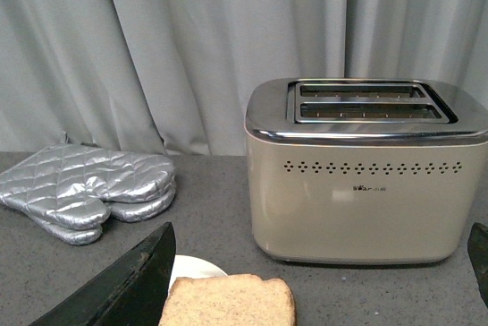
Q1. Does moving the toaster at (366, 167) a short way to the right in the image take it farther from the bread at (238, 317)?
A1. yes

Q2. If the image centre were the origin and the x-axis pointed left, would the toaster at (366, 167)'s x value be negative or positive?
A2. negative

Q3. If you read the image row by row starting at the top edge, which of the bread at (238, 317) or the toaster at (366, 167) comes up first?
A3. the toaster

